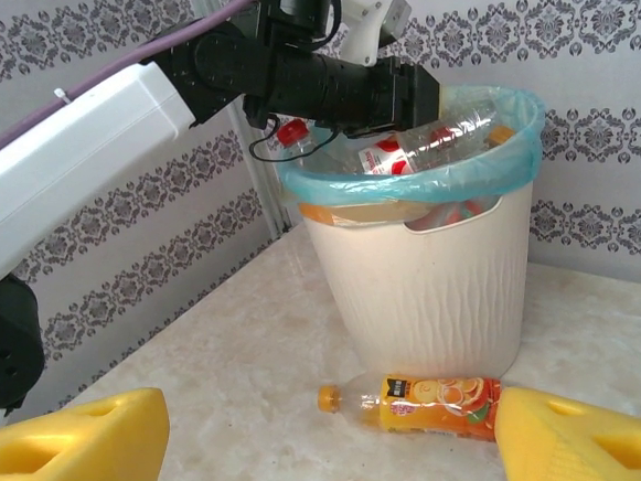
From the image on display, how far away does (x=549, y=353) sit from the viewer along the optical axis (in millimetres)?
521

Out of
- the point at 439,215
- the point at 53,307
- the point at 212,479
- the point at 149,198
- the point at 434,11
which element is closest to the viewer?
the point at 439,215

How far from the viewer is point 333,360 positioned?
0.605 m

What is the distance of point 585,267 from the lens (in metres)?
0.631

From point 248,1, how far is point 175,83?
0.260 ft

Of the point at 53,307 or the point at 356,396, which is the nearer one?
the point at 356,396

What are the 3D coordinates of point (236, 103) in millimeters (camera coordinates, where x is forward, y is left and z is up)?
(877, 168, 276)

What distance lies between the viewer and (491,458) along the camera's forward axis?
0.434 metres

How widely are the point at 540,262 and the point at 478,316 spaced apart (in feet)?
0.983

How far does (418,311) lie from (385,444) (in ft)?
0.535

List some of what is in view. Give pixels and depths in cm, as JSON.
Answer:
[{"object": "orange bottle", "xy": [440, 404], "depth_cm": 43.8}]

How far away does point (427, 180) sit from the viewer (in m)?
0.344

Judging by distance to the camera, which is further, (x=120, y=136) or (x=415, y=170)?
(x=415, y=170)

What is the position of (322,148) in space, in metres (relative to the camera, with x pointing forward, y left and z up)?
(0.488, -0.003, 0.103)

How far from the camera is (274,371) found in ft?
2.023

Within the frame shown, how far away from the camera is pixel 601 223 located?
0.584 m

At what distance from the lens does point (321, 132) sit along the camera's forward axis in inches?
17.63

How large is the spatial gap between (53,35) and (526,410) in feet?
2.541
